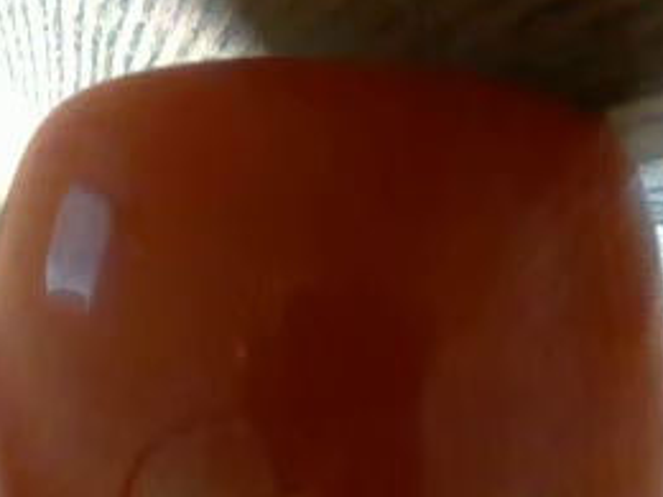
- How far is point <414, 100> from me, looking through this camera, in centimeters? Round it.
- 6 centimeters.
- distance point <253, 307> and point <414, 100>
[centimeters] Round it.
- 2 centimeters.
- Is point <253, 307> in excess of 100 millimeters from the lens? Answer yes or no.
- No.
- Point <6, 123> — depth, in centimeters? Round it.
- 20 centimeters.
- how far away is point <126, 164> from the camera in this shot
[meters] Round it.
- 0.06 meters.
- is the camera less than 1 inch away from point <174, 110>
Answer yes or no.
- No.
